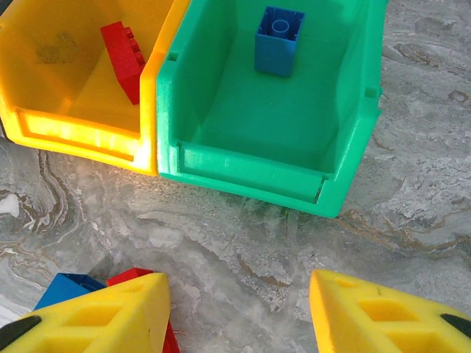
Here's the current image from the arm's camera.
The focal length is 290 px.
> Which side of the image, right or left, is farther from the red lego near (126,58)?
Right.
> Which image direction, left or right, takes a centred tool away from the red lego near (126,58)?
Right.
